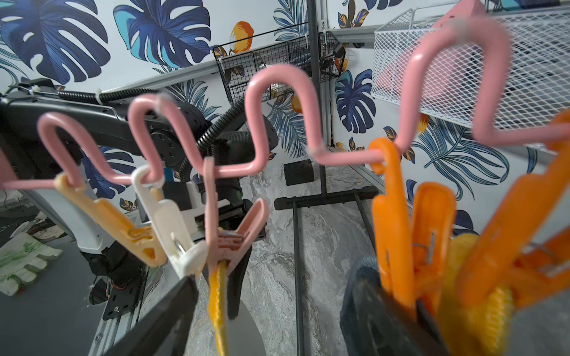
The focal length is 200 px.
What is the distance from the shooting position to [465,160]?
41.2 cm

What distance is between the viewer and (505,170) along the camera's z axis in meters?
0.35

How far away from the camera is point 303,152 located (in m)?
0.91

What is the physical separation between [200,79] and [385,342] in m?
0.72

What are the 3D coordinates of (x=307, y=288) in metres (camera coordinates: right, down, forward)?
(0.068, 0.233, 0.437)

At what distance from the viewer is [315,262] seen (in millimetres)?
478

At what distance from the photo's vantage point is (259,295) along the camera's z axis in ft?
1.46

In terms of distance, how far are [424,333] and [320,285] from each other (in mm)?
415

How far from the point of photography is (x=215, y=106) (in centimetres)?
70.0

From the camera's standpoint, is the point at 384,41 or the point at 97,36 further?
the point at 97,36

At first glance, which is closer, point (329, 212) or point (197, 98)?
point (329, 212)

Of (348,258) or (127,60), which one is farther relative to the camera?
(127,60)

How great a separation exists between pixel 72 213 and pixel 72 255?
39.8 cm

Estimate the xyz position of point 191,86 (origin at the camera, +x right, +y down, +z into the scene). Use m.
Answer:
(-0.274, -0.266, 0.648)

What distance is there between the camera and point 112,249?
47.0cm

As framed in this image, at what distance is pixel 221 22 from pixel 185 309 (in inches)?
27.77

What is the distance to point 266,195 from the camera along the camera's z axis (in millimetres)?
702
